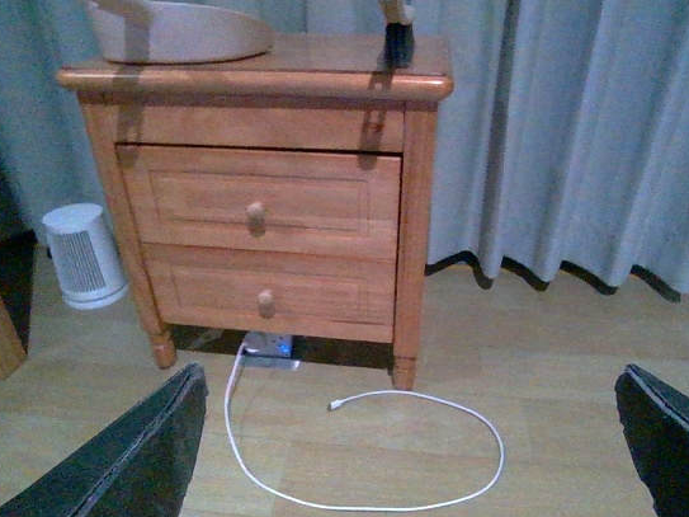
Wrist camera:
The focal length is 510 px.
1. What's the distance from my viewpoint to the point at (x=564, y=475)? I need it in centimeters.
Approx. 72.2 cm
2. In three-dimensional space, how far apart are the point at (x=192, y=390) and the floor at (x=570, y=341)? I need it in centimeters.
Approx. 102.6 cm
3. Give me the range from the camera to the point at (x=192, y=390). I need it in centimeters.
Approx. 9.5 cm
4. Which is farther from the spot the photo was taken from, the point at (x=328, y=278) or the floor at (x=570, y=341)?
The floor at (x=570, y=341)
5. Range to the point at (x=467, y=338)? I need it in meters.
Approx. 1.006 m
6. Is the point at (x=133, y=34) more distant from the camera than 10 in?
Yes
